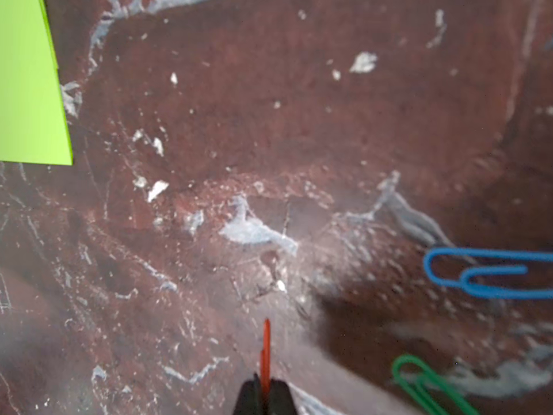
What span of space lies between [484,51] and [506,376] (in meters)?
0.061

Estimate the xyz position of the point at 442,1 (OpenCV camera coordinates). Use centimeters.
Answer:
(3.1, -3.6, 7.2)

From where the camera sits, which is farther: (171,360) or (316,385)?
(171,360)

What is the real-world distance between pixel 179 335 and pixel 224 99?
8.3 cm

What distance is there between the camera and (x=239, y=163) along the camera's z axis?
107 mm

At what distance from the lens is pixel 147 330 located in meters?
0.152

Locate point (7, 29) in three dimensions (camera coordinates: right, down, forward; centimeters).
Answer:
(-11.0, -6.8, 15.0)

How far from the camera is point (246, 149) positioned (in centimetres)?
10.5

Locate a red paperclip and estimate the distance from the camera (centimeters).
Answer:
[266,346], 10.8 centimeters

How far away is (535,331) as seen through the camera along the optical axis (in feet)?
0.262

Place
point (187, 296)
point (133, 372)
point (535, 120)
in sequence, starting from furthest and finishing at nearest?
1. point (133, 372)
2. point (187, 296)
3. point (535, 120)

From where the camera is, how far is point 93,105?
5.30 inches

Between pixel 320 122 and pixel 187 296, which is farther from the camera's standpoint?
pixel 187 296

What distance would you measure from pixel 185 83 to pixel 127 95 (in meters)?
0.026

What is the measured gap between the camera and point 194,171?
11.7cm

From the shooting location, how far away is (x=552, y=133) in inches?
2.73

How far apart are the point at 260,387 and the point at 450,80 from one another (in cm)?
7.4

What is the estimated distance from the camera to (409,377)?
0.319 ft

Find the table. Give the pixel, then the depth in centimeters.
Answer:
[315,79], 8.9 centimeters
